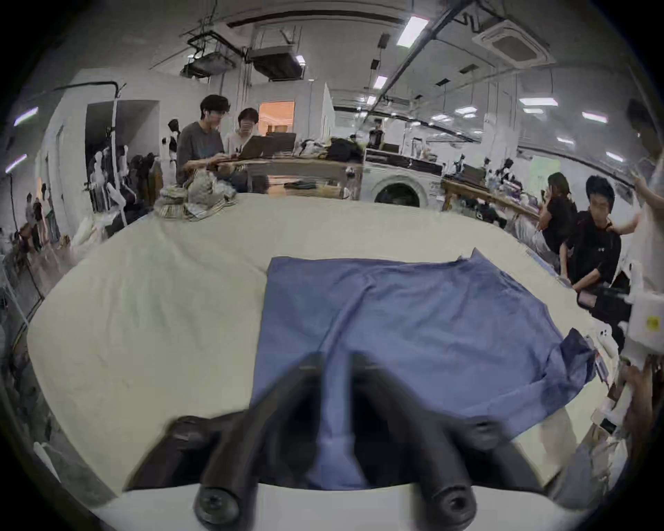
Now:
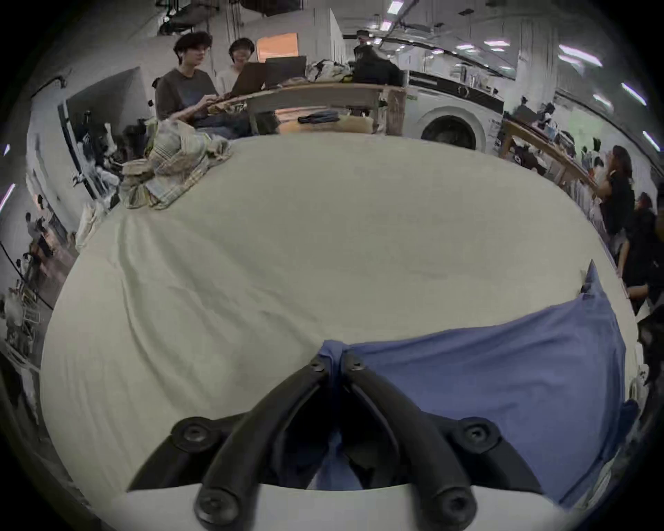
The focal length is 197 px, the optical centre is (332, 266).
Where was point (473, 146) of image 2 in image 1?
[418, 205]
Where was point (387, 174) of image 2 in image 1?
[331, 218]
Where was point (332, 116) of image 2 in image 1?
[311, 184]
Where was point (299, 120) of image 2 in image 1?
[285, 185]
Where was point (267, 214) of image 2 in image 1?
[263, 230]
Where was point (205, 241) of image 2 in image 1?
[228, 236]
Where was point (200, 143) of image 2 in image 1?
[222, 189]
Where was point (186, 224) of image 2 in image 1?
[215, 230]
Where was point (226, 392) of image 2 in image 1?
[236, 279]
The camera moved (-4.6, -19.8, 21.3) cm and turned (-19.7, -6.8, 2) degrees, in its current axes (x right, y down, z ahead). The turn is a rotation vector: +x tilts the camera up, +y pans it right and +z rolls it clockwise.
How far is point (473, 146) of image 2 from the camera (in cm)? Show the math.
Match in image 1: (418, 205)
Lens distortion: too large to triangulate
Depth: about 79.8 cm
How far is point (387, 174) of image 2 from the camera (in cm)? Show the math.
Match in image 1: (331, 218)
Lens distortion: too large to triangulate
Depth: about 35.5 cm
